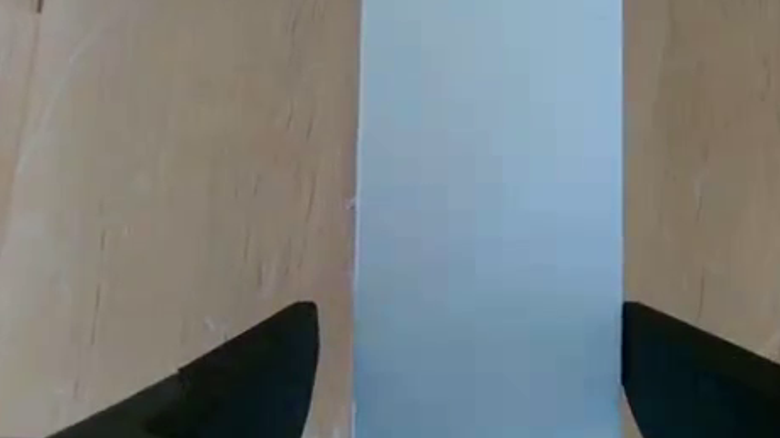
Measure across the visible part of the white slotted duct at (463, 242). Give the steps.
True size: about 4.9 cm
Opposite edges: (356, 242), (622, 244)
Size in the image = sqrt((622 - 356)^2 + (244 - 242)^2) = 266 px
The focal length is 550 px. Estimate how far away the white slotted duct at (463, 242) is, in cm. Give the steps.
Distance from the camera = focal length * true size / size in the image = 550 * 4.9 / 266 = 10.1 cm
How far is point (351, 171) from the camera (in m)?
0.153
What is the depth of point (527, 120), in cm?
10.3
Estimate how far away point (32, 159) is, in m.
0.153
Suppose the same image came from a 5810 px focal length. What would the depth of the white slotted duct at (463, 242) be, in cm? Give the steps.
Distance from the camera = focal length * true size / size in the image = 5810 * 4.9 / 266 = 107.0 cm
